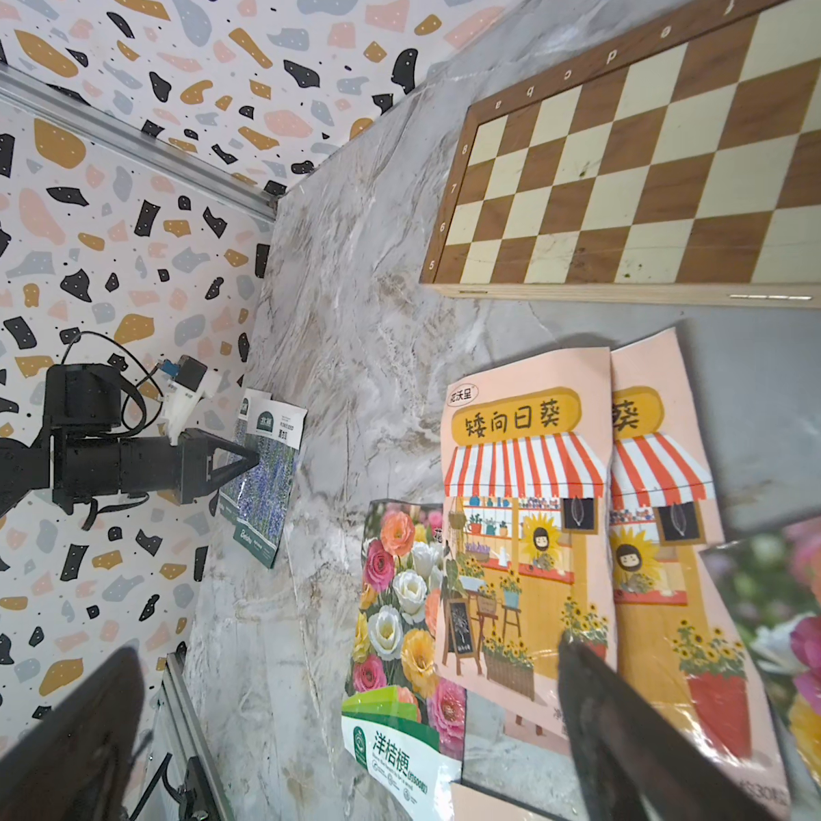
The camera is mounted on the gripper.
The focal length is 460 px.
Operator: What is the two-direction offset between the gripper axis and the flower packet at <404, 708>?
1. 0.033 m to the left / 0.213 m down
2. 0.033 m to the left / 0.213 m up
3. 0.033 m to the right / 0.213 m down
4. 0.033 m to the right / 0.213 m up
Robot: 3
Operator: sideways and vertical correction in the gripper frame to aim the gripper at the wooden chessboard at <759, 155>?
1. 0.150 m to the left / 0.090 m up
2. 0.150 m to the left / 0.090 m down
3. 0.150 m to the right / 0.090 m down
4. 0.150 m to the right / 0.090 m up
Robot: 4
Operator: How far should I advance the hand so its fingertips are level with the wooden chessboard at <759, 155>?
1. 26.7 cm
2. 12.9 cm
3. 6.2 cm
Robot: 2
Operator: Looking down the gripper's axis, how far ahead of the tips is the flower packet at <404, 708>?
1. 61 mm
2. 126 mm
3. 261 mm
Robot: 2
